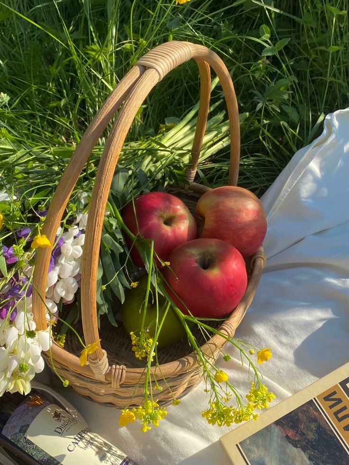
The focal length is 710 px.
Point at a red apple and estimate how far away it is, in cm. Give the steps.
Position in the image: (206, 278)
Endpoints: (170, 264), (244, 291)
Size in pixels = √((244 - 170)² + (291 - 264)²) = 79 px
Physical size ≈ 7.7 cm
Depth = focal length × physical size / size in pixels = 710 × 7.7 / 79 = 69.2 cm
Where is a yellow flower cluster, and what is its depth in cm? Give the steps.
Position in the image: (240, 412)
Endpoints: (207, 420), (273, 395)
Size in pixels = √((273 - 207)² + (420 - 395)²) = 71 px
Physical size ≈ 6.0 cm
Depth = focal length × physical size / size in pixels = 710 × 6.0 / 71 = 60.0 cm
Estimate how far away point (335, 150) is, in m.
0.87
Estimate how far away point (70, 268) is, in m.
0.65
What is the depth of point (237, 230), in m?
0.74
